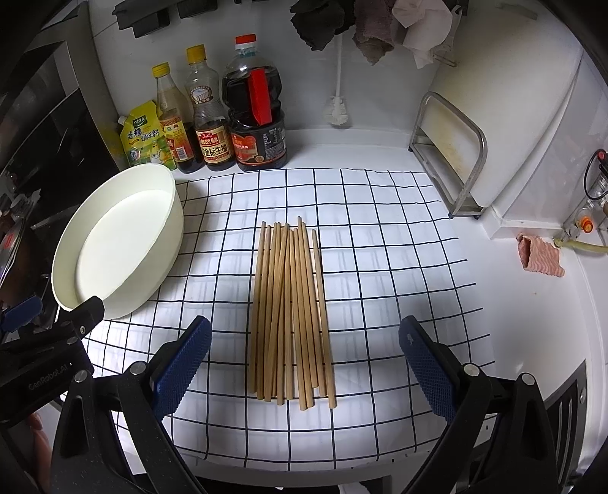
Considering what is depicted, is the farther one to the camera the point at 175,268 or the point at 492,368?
the point at 175,268

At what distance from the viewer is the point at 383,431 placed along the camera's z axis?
195mm

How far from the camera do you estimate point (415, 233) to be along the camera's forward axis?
0.329 m

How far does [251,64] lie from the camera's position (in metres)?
0.256

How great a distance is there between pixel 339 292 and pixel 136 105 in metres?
0.549

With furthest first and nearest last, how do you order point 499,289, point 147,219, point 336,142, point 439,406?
point 336,142 > point 147,219 > point 499,289 > point 439,406

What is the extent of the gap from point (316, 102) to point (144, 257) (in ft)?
1.329

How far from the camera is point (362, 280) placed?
0.298 meters

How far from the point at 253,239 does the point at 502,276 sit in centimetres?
41.6

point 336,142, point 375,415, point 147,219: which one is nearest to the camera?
point 375,415

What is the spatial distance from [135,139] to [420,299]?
0.620 m

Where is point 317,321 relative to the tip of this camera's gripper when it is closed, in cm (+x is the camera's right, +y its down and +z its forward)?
(1.3, 3.6, 13.8)

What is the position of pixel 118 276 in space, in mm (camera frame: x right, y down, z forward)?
(-286, 27, 274)

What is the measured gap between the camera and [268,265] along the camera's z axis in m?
0.308

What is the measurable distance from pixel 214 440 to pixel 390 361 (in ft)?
0.737

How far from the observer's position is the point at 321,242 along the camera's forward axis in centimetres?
33.0

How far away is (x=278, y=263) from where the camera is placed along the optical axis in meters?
0.309

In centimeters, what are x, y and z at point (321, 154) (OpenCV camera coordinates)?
(3.3, -21.4, 44.4)

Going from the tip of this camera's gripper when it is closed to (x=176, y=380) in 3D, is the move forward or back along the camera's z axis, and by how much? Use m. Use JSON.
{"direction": "back", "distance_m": 0.059}

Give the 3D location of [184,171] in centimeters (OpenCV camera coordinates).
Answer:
(-25.6, -18.7, 42.4)

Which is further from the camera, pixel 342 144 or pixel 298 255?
pixel 342 144

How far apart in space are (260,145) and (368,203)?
0.672 feet

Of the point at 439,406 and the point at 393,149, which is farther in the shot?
the point at 393,149

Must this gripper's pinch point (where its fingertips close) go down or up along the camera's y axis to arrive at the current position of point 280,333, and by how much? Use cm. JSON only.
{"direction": "down", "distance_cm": 4.8}

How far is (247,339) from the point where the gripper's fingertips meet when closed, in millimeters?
158

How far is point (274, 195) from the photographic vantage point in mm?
371

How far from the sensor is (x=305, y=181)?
37.2 centimetres
